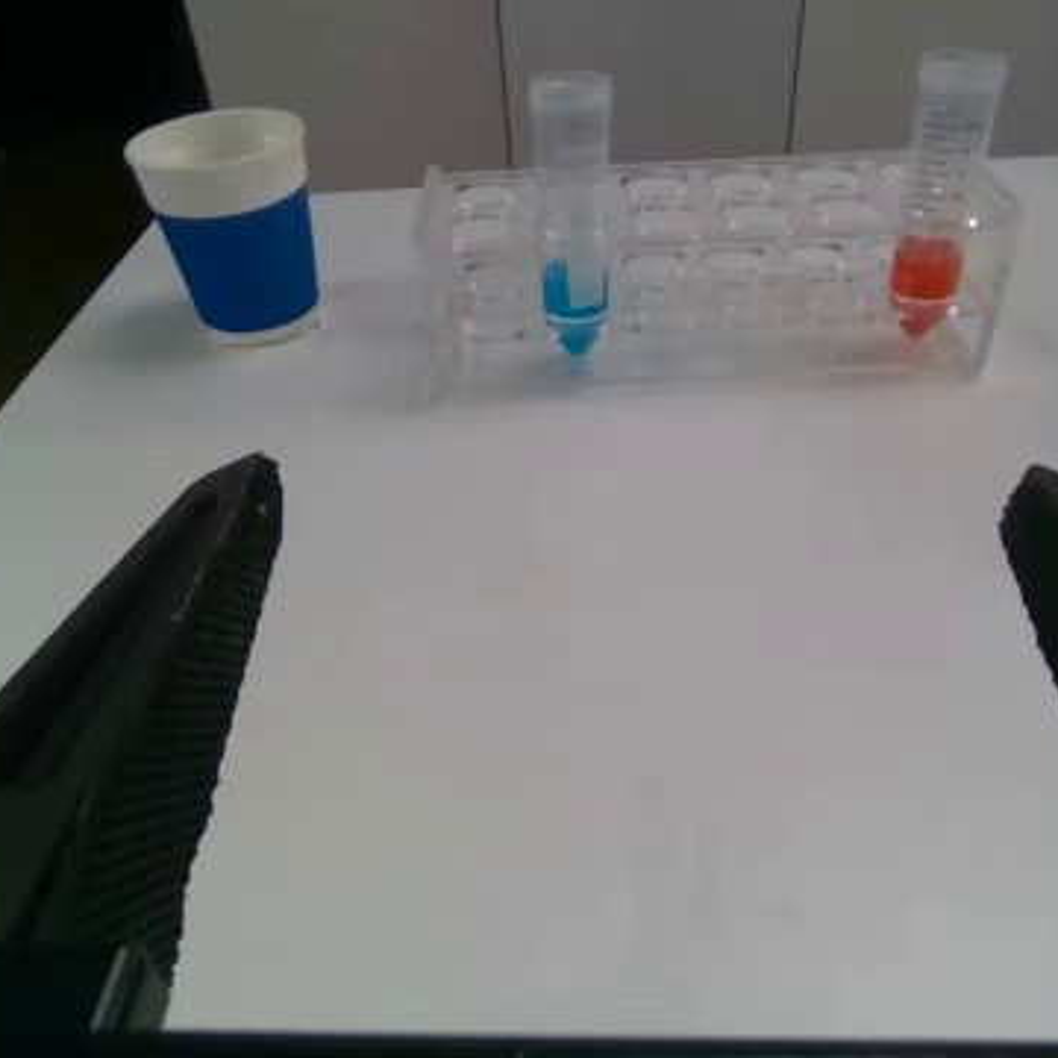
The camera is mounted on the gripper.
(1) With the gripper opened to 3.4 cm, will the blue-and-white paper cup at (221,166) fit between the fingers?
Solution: No
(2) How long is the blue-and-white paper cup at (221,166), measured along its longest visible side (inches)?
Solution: 4.2 in
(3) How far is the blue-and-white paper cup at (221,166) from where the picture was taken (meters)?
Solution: 0.395 m
